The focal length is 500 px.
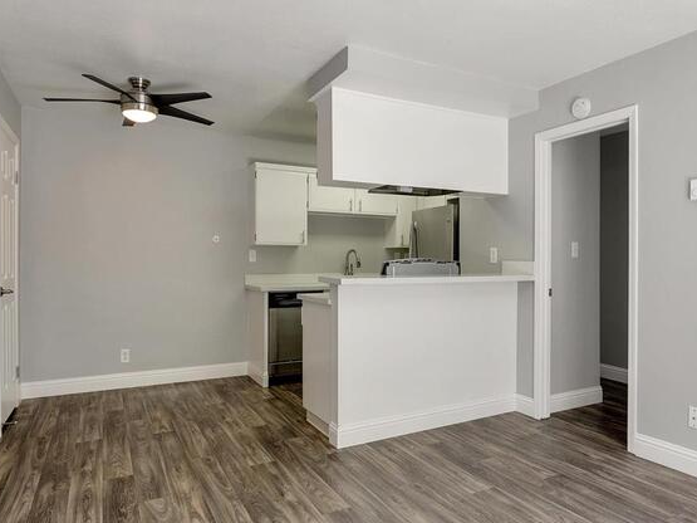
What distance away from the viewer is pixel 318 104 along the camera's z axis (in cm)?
356

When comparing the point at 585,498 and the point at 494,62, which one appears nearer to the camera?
the point at 585,498

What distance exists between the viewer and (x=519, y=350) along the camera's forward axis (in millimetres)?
3848

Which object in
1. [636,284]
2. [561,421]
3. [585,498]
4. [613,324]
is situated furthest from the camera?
[613,324]

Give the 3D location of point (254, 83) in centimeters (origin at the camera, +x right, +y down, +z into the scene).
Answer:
(-68, -128, 366)

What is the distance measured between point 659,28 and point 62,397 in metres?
5.07

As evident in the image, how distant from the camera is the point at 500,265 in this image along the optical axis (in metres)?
3.99

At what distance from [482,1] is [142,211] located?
358cm

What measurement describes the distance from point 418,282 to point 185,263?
2.62 m

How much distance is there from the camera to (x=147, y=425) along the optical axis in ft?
11.9

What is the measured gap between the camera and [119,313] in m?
4.70

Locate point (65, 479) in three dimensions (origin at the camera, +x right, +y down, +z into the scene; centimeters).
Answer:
(-151, 116, 276)

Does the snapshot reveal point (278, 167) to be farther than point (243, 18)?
Yes

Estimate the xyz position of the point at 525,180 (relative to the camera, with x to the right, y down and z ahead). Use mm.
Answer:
(1346, -616, 3766)

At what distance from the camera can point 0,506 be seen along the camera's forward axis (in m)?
2.47

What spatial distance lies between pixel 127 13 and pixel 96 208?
239 cm

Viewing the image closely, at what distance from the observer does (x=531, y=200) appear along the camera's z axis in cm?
370

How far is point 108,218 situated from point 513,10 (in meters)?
3.79

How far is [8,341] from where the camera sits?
12.3ft

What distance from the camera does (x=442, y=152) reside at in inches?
147

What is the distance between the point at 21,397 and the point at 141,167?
7.25 feet

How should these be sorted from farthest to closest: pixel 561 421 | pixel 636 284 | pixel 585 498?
pixel 561 421 → pixel 636 284 → pixel 585 498

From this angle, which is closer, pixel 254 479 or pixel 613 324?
pixel 254 479
